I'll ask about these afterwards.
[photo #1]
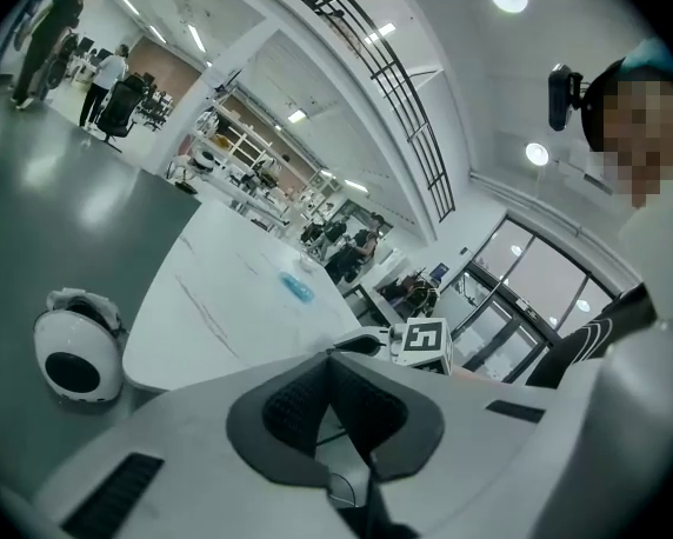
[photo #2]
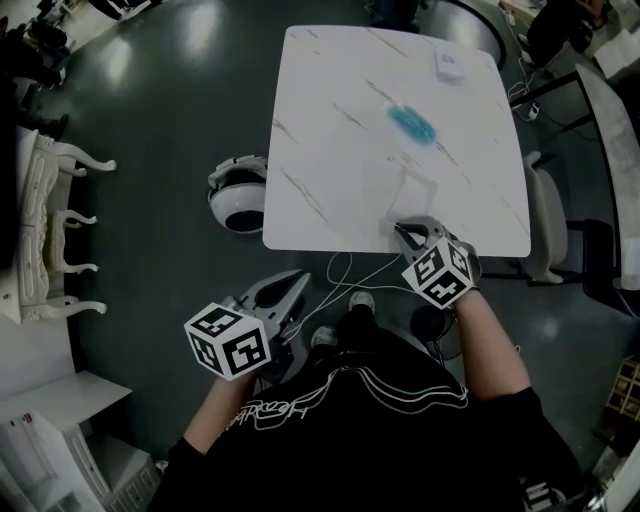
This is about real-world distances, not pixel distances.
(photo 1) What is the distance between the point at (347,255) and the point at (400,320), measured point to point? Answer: 117 centimetres.
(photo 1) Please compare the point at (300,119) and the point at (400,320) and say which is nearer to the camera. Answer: The point at (400,320).
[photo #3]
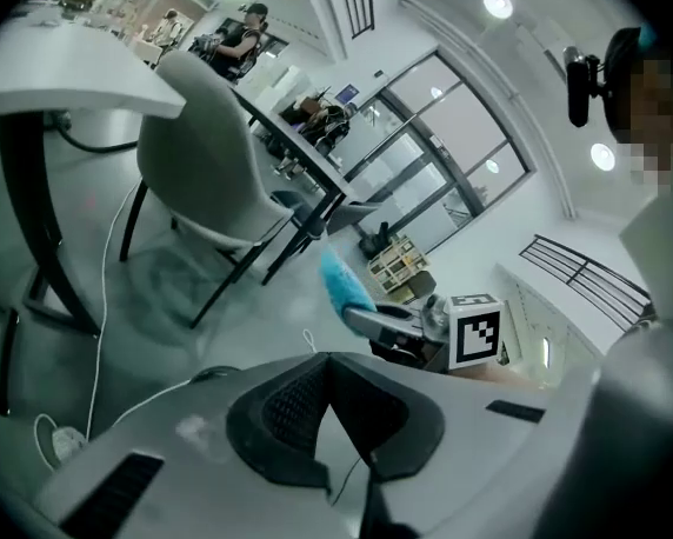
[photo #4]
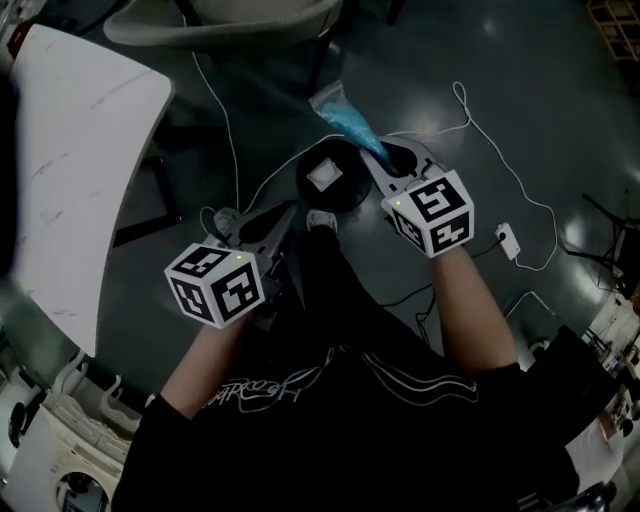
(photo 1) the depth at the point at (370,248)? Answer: 258 centimetres.
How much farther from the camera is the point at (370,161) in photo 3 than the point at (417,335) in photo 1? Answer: 320 centimetres.
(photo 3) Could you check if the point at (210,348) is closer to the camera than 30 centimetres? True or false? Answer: False.
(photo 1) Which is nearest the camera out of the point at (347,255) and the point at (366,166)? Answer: The point at (347,255).
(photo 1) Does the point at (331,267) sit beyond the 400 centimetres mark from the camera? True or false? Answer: False.
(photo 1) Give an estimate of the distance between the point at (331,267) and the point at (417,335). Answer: 243 centimetres.
